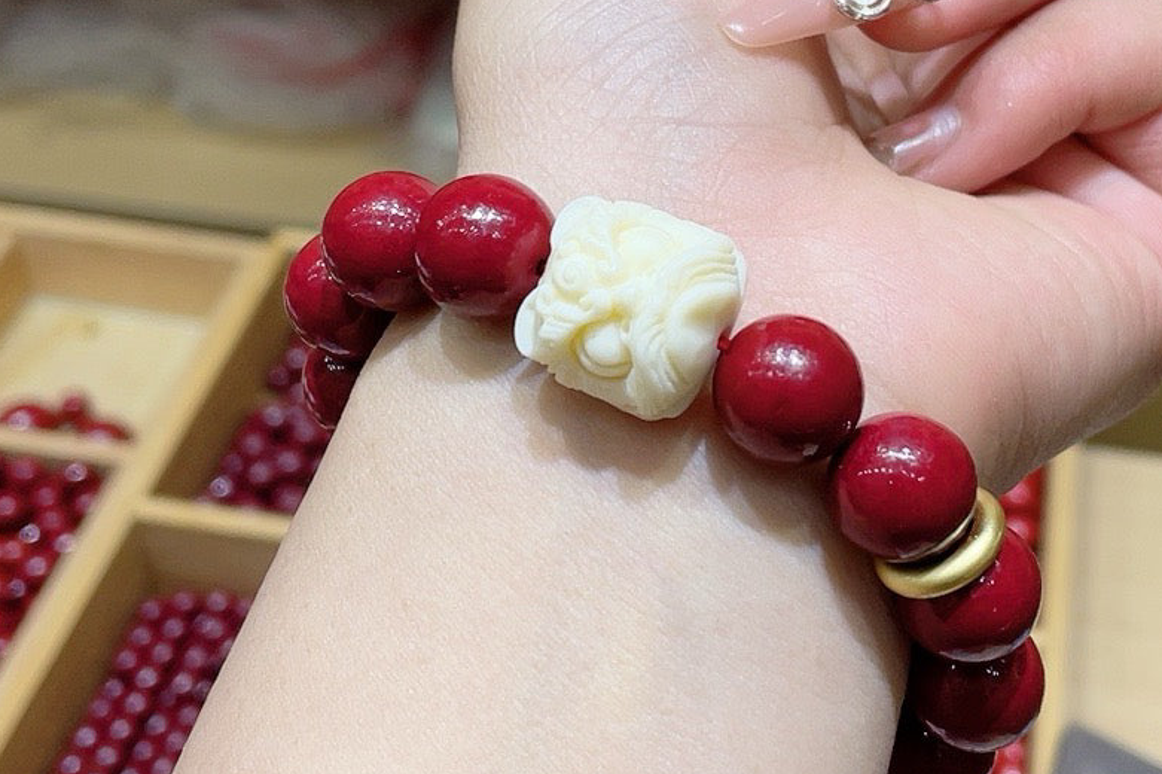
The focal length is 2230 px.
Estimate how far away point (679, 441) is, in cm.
20.5
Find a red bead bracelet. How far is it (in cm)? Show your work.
Position in the image: (759, 417)
Edges: (342, 191), (1042, 667)
Apparent size = sqrt((1042 - 342)**2 + (667 - 191)**2) = 847 px
Physical size ~ 7.7 cm
Depth = focal length * physical size / apparent size = 2230 * 7.7 / 847 = 20.3 cm
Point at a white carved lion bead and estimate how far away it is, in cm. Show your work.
Position in the image: (631, 305)
Edges: (515, 343), (744, 268)
Apparent size = sqrt((744 - 515)**2 + (343 - 268)**2) = 241 px
Physical size ~ 2.1 cm
Depth = focal length * physical size / apparent size = 2230 * 2.1 / 241 = 19.4 cm
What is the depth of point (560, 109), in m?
0.221
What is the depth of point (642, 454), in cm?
20.4
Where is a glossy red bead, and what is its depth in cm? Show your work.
Position in the image: (787, 389)
Edges: (719, 356), (854, 423)
Apparent size = sqrt((854 - 719)**2 + (423 - 356)**2) = 151 px
Physical size ~ 1.3 cm
Depth = focal length * physical size / apparent size = 2230 * 1.3 / 151 = 19.2 cm
